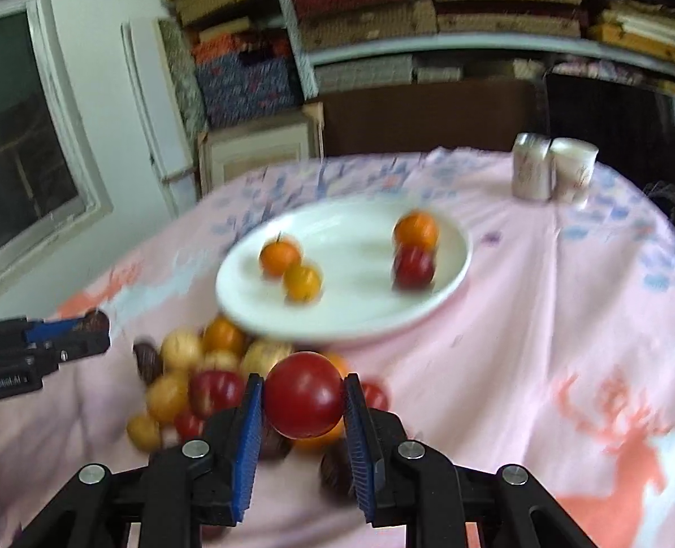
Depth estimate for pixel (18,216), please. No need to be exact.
95 cm
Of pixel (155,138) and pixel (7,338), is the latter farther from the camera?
no
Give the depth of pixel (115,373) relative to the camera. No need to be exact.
28 cm
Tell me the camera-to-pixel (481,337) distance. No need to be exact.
26 cm
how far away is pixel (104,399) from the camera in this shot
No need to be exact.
25 cm
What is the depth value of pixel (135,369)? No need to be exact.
29 cm
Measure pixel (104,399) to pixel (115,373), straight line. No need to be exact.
4 cm
